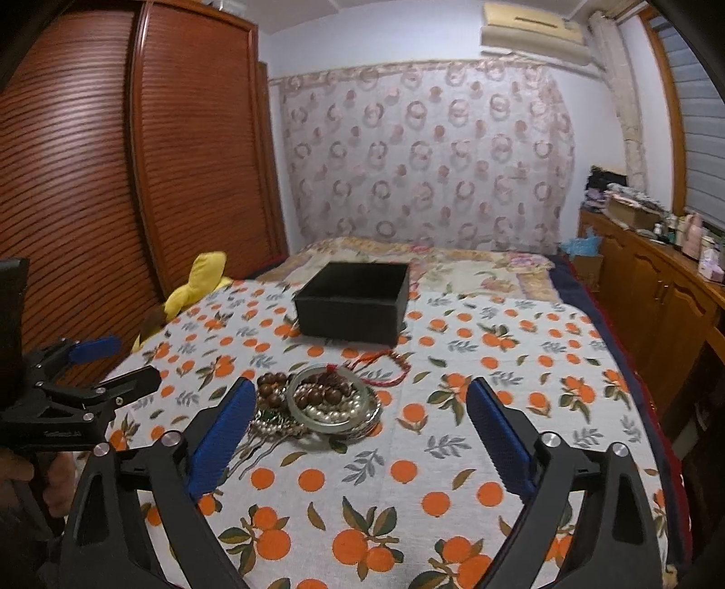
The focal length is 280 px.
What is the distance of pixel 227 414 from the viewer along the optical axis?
8.4cm

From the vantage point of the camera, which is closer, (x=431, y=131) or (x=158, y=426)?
(x=158, y=426)

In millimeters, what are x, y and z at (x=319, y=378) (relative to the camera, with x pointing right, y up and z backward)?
(-38, -67, -249)

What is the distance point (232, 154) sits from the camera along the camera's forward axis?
102.3cm

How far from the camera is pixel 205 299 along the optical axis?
0.496 m

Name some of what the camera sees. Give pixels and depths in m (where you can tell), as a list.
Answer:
- pale bangle [329,422]
- slatted wooden wardrobe [136,181]: 0.612 m
- red bead bracelet [385,367]

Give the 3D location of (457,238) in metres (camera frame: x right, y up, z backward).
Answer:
(0.759, 0.526, -2.061)

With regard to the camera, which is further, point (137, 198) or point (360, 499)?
point (137, 198)

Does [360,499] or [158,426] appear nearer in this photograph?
[360,499]

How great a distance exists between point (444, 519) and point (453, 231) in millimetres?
2138

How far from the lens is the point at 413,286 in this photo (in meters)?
1.104

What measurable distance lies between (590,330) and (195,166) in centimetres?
124.6

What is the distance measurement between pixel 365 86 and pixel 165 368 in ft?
7.360

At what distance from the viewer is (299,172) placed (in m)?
2.153

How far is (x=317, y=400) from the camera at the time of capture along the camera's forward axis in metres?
0.224

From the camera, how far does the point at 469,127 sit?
5.295 feet

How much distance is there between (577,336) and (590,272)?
5.254 feet

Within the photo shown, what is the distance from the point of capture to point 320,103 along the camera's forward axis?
5.929 ft
